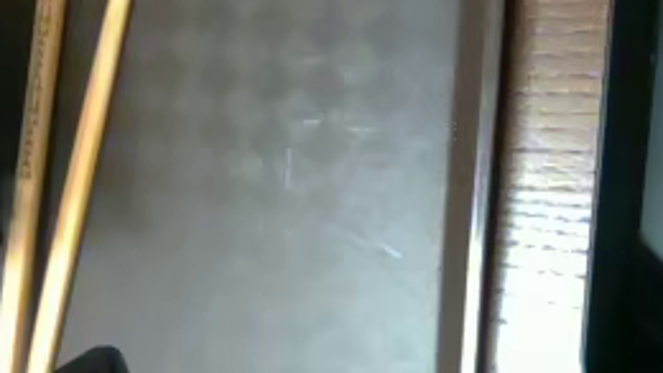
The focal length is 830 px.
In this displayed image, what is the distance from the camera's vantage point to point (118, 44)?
264 mm

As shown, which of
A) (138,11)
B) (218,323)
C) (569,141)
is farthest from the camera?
(218,323)

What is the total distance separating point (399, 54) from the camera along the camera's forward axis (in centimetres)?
23.0

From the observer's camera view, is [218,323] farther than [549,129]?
Yes

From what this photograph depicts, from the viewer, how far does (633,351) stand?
22.1 cm

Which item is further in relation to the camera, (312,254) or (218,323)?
(218,323)

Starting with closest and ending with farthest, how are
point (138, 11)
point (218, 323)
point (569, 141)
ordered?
point (569, 141), point (138, 11), point (218, 323)

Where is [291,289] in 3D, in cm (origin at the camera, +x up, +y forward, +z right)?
(-3.2, 26.8, -1.1)

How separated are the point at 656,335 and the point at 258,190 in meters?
0.125

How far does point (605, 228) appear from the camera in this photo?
20.7cm

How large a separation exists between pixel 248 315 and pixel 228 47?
0.285 feet

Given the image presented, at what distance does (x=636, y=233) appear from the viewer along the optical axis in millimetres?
217

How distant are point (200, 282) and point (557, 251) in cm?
11.7

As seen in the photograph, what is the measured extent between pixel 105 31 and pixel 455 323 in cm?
13.8

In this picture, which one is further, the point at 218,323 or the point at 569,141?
the point at 218,323

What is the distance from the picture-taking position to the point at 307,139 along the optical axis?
249mm

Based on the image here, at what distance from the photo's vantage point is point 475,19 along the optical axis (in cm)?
21.8

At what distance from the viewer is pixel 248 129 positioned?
10.09 inches

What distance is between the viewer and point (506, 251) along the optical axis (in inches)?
9.35

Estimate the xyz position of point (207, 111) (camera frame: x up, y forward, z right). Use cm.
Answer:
(2.3, 26.0, -3.6)

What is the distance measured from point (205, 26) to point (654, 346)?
159 millimetres

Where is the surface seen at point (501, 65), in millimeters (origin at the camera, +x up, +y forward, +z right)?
(33, 220, 46)

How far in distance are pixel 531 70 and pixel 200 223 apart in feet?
0.387
